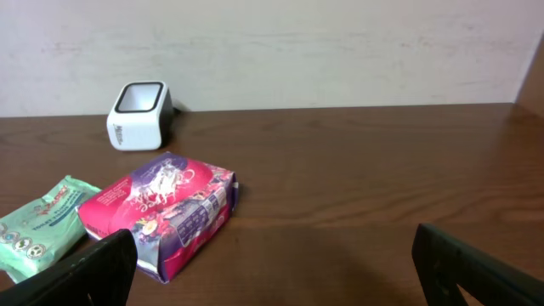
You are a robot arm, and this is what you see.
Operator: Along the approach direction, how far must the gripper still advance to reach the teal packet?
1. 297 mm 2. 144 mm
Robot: 2
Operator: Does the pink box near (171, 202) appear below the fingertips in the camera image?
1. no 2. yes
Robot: 1
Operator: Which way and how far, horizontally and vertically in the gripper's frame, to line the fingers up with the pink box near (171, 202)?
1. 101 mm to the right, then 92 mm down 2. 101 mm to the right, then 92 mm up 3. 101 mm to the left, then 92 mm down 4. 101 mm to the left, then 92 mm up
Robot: 3
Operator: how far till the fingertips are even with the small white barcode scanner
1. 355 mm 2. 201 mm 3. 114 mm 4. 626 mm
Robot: 1
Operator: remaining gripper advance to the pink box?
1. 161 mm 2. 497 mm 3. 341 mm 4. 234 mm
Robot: 1
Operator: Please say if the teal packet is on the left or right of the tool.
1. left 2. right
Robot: 1
